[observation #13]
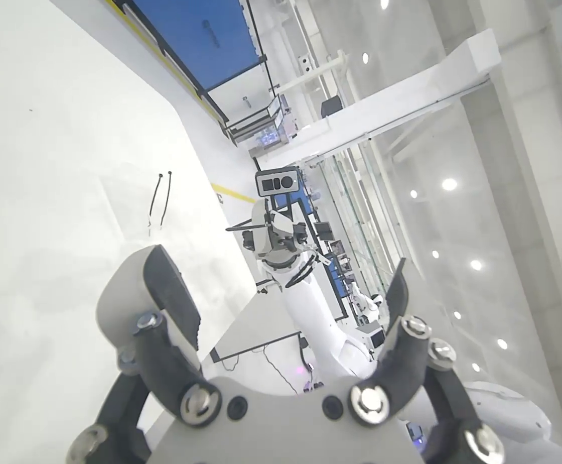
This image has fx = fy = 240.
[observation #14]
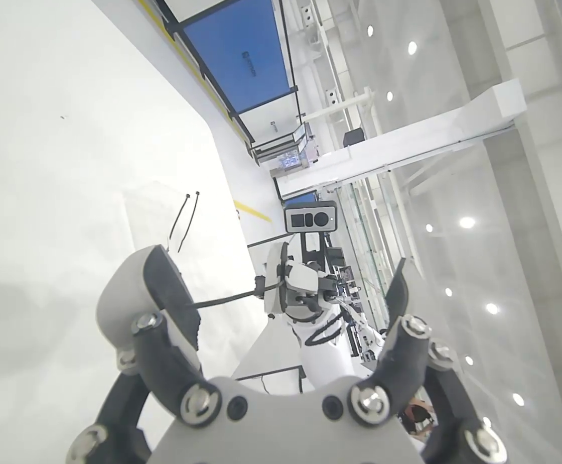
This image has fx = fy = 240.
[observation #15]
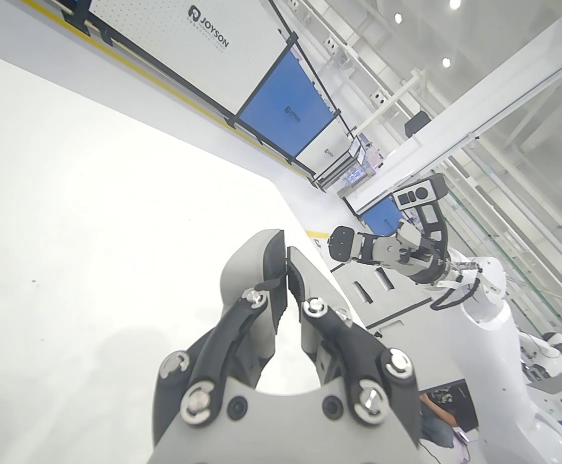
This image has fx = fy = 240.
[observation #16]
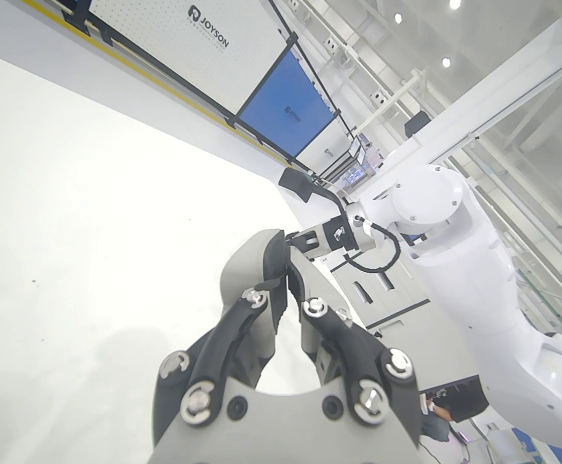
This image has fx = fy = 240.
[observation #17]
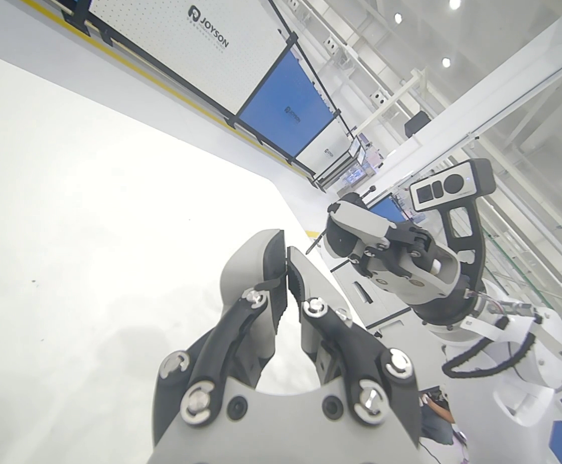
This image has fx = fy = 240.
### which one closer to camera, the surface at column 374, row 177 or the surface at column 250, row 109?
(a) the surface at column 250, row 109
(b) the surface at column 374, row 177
a

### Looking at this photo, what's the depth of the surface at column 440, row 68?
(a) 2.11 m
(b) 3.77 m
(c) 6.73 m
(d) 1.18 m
b

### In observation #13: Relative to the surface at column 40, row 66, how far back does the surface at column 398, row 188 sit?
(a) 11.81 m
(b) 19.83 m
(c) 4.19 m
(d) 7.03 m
c

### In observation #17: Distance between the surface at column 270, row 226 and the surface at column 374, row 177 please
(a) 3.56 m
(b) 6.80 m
a

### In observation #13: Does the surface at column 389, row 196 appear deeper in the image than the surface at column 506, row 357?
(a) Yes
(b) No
a

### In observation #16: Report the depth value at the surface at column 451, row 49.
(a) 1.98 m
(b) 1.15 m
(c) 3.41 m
c

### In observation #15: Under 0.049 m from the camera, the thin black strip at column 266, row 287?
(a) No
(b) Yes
a

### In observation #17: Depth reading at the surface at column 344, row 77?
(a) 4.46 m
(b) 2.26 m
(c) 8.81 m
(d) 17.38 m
a

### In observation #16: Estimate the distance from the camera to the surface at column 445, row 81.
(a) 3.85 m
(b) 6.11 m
a

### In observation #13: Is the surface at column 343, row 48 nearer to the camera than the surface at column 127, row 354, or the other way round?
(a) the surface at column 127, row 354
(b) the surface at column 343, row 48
a

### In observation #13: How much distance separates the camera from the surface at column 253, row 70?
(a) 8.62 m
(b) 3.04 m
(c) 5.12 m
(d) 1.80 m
b

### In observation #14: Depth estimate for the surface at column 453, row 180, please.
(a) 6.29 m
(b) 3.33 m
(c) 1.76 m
b

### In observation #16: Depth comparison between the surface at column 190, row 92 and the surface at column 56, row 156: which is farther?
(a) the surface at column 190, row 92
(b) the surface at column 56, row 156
a

